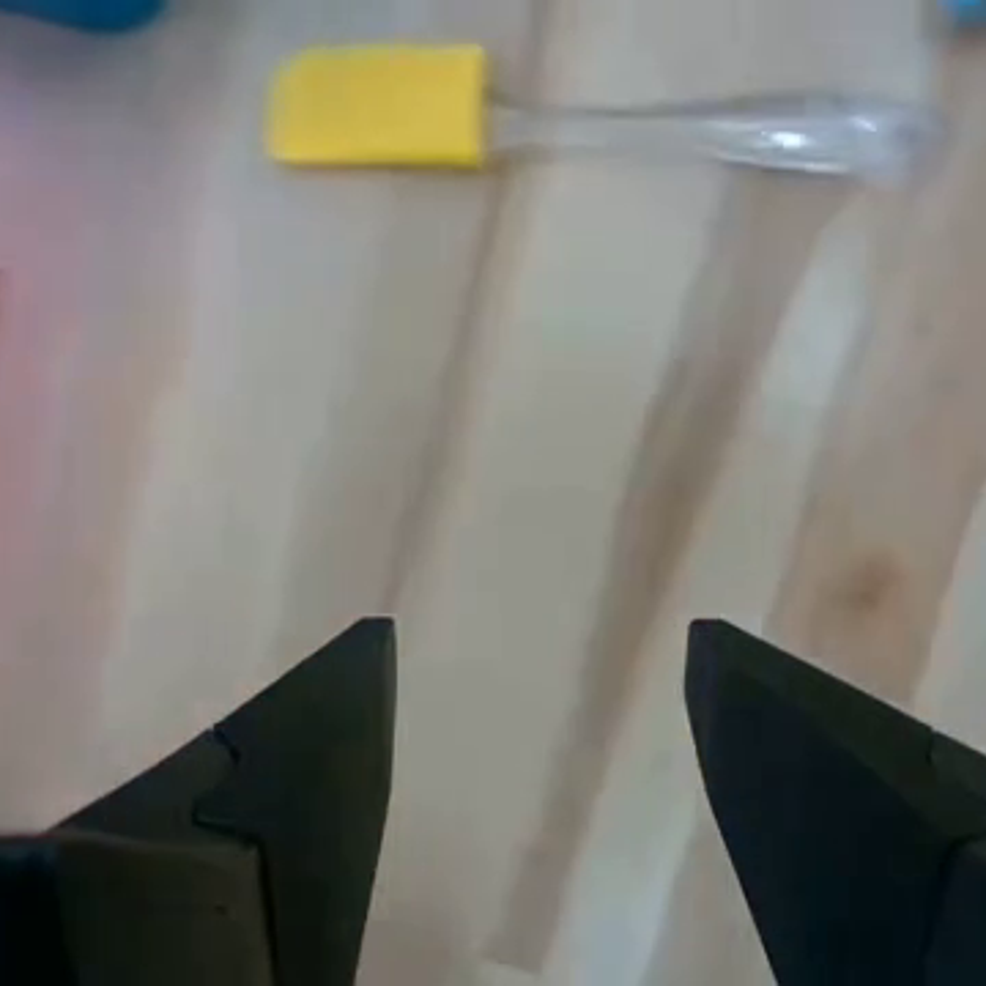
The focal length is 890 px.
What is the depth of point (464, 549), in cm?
25.1
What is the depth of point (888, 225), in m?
0.22
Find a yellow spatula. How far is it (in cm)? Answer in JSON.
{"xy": [379, 105], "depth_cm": 23.6}
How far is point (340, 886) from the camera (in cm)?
7.9
